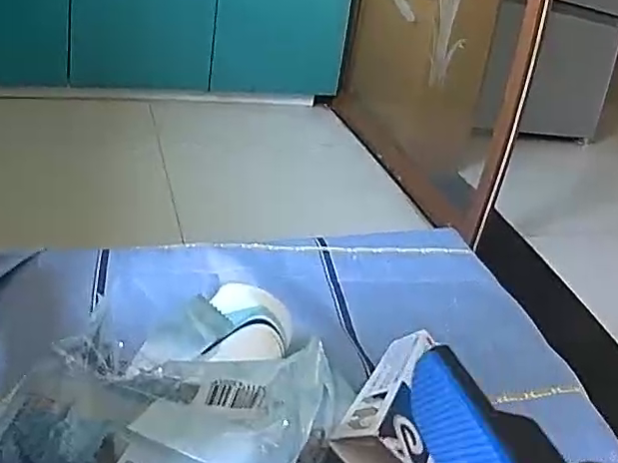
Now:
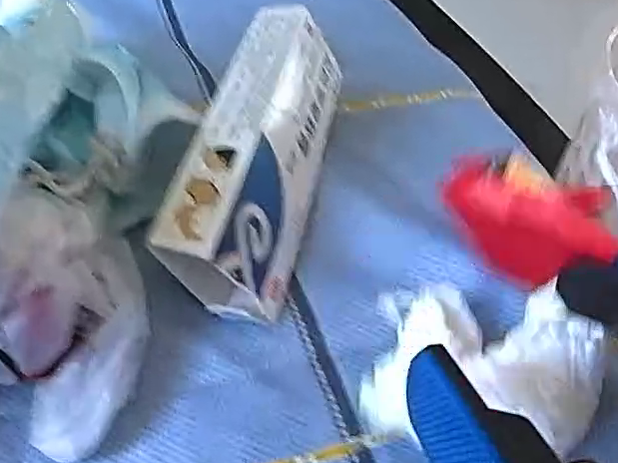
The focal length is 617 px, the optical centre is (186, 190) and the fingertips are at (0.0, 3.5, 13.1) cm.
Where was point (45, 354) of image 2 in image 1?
out of view
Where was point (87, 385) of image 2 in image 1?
out of view
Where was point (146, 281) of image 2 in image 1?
out of view
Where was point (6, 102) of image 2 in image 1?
[289, 426]
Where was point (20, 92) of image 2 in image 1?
[296, 418]
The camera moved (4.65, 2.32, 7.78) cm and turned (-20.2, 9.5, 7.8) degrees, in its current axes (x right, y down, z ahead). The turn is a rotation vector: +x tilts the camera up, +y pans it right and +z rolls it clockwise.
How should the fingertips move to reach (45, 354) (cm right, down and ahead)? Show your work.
Same point in image 1: out of view, so can't triangulate
Estimated depth: about 16.7 cm
Right of the camera: about -4.0 cm
Down from the camera: about 4.7 cm
Offset = (right, down, depth) - fingertips = (-4.0, 4.7, 16.7) - (0.0, 3.5, 13.1) = (-4.0, 1.2, 3.6) cm
Between the fingers? no
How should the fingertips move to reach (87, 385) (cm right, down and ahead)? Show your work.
Same point in image 1: out of view, so can't triangulate
Estimated depth: about 17.2 cm
Right of the camera: about -2.9 cm
Down from the camera: about 5.7 cm
Offset = (right, down, depth) - fingertips = (-2.9, 5.7, 17.2) - (0.0, 3.5, 13.1) = (-2.9, 2.2, 4.1) cm
Between the fingers? no
